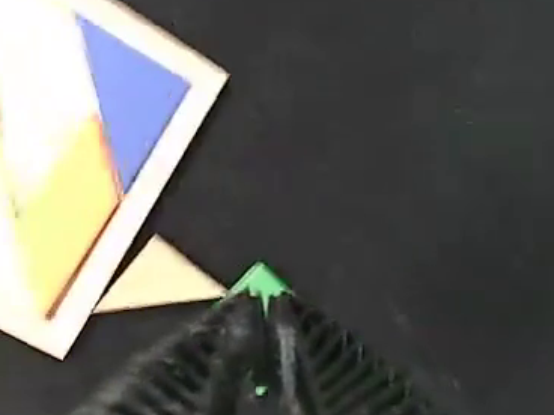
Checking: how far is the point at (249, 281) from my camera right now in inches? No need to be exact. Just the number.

10

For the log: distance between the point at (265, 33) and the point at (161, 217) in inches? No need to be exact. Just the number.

3

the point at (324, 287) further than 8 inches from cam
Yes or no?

yes

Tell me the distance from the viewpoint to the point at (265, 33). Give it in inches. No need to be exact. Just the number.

11

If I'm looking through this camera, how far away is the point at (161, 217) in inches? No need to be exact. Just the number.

10

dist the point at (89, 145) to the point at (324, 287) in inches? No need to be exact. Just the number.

4

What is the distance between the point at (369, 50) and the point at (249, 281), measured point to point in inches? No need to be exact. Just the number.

4

